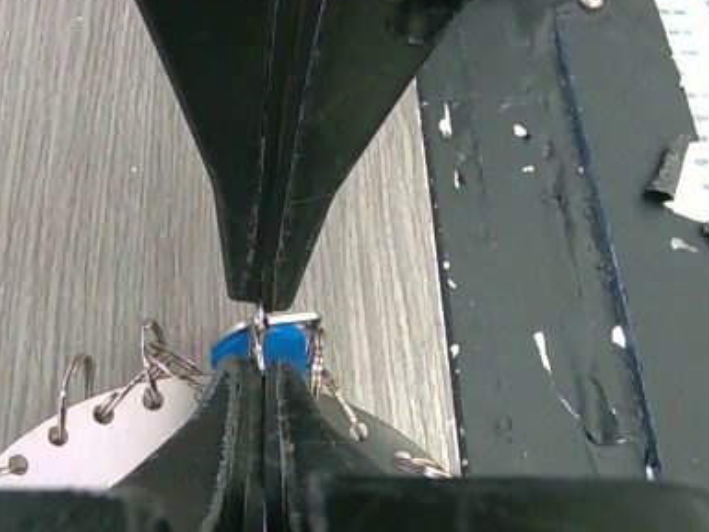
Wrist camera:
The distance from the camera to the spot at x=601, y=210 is 27.1 cm.
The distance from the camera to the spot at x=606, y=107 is 29.2 cm.
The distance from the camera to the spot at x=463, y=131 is 28.1 cm.
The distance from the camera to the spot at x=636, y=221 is 27.1 cm.
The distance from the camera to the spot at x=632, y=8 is 31.9 cm.
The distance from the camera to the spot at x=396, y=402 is 23.1 cm.
